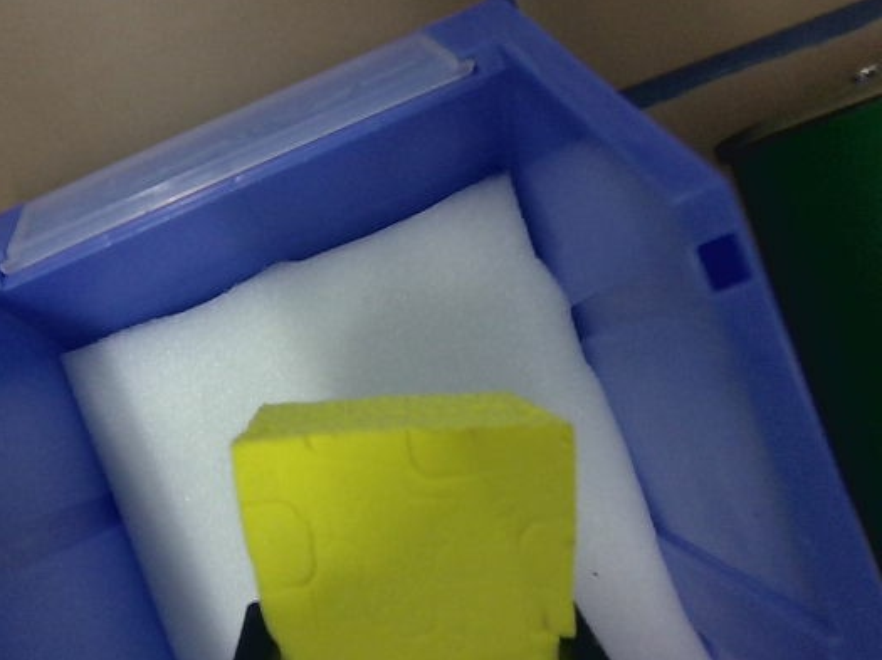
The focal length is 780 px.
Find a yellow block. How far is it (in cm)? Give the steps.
Pixel: (409, 521)
Endpoints: (257, 581), (570, 581)
Apparent size = 570 - 257 = 313 px
Physical size ≈ 5.3 cm
Distance from the camera = focal length · physical size / apparent size = 780 · 5.3 / 313 = 13.2 cm
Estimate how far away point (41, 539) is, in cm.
22.8
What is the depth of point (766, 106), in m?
0.287
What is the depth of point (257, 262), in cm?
27.4
